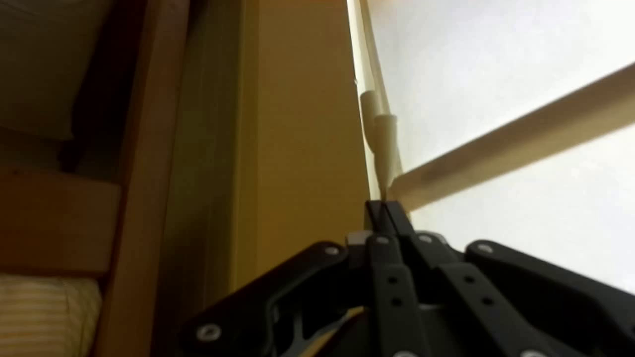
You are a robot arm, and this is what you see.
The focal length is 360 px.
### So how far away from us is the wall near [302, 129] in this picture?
340 mm

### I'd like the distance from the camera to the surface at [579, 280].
104 mm

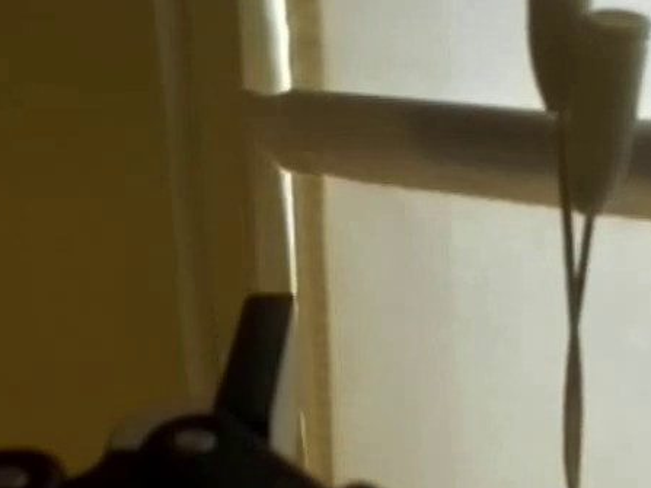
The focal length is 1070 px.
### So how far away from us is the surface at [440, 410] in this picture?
224 mm

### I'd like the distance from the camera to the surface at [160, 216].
225 mm

